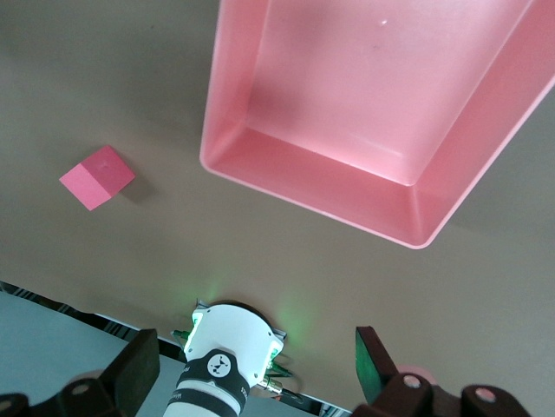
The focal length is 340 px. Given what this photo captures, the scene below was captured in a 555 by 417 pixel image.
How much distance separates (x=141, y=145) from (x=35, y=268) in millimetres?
506

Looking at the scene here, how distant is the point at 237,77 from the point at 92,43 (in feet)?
0.681

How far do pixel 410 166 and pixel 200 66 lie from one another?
0.266m

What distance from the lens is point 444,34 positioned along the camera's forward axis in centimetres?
30.3

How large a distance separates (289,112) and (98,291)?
61.4 centimetres

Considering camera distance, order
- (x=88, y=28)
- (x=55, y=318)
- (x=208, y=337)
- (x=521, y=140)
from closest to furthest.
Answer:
1. (x=521, y=140)
2. (x=88, y=28)
3. (x=208, y=337)
4. (x=55, y=318)

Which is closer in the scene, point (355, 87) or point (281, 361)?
point (355, 87)

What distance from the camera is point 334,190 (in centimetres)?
36.0

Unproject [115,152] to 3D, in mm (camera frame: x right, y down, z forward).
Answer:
(-240, -84, 488)

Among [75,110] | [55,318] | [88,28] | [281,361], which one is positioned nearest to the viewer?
[88,28]

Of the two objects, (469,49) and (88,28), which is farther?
(88,28)

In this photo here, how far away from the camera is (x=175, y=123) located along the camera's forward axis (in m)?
0.434

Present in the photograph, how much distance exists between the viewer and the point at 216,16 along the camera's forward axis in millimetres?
346

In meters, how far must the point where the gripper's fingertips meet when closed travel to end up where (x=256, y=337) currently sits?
0.469

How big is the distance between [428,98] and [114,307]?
2.472 ft

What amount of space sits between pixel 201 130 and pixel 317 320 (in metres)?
0.375

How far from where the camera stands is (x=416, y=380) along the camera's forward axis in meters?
0.102

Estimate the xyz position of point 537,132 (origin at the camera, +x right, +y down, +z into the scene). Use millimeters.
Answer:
(256, -77, 330)

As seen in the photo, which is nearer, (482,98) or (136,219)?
(482,98)

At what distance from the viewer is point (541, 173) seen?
13.80 inches

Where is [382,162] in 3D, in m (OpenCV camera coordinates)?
(0.120, -0.056, 0.390)

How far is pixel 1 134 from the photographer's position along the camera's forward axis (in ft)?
1.734

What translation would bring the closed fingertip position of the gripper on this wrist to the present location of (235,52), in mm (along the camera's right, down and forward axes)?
(-29, -202, 139)

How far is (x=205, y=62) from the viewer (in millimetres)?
377

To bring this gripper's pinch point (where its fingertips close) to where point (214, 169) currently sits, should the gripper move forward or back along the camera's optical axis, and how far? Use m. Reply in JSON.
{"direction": "forward", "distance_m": 0.173}

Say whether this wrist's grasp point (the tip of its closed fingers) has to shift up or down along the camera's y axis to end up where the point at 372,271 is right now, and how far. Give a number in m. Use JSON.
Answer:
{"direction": "down", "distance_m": 0.031}

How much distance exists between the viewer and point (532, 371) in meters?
0.524
